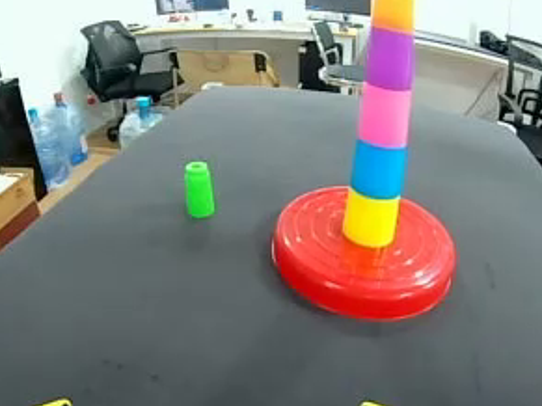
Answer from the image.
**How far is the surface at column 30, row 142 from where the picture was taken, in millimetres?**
1845 mm

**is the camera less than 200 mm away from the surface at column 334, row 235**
no

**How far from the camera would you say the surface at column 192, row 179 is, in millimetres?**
404 mm

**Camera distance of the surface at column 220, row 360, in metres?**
0.259 m

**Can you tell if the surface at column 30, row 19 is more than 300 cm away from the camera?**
no

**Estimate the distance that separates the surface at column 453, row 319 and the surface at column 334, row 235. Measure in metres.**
0.129 m

